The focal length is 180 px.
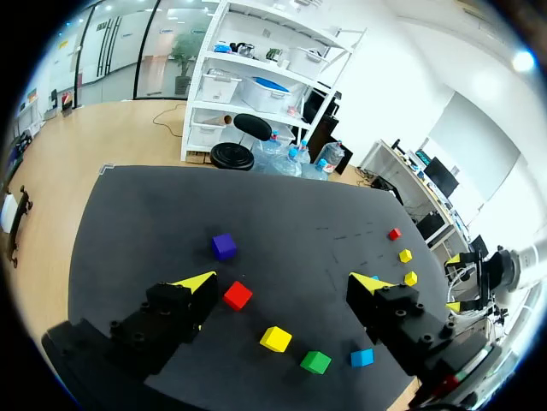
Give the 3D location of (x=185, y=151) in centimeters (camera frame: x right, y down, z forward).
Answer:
(-84.1, -49.7, 134.3)

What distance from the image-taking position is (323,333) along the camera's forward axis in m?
0.251

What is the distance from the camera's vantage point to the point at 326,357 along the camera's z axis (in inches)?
7.74

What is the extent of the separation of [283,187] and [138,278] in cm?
38.9

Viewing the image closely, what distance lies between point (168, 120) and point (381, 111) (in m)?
2.929

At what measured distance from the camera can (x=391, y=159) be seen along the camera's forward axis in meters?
2.730

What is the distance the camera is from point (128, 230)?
221 millimetres

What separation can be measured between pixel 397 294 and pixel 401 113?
10.423 ft

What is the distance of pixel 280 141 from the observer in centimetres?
156.1

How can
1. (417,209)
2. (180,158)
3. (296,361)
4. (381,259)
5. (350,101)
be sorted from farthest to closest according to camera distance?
(417,209), (350,101), (180,158), (381,259), (296,361)

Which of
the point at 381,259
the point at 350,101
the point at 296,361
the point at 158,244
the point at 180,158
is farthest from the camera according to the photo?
the point at 350,101

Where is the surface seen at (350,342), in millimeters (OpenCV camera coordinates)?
(128, 249, 250)

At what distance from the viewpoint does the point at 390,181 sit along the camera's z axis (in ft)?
9.519

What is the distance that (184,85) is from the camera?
2.101 m

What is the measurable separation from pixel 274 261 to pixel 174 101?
121.23 inches

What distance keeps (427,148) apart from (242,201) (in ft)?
11.889

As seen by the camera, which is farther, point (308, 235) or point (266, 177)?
point (266, 177)

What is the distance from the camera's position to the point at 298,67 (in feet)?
3.585

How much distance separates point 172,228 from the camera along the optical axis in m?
0.269

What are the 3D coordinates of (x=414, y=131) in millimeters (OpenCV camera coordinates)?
(2364, -1394, 2355)

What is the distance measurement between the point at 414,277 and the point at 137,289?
652 mm

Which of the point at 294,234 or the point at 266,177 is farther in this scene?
the point at 266,177
